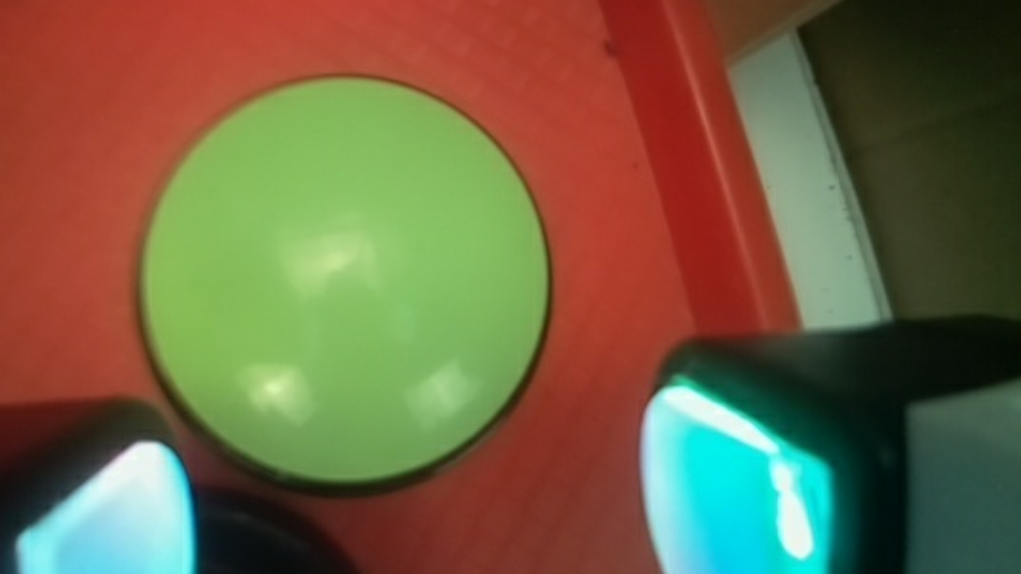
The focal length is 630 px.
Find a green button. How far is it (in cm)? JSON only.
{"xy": [345, 278], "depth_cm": 10.8}
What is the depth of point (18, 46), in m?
0.145
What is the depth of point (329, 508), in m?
0.134
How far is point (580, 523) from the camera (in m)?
0.141
